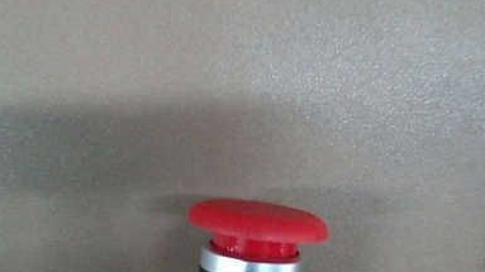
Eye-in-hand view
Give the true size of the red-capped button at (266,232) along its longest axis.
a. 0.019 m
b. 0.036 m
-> b
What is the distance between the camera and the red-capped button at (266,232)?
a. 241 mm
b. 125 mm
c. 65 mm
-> b
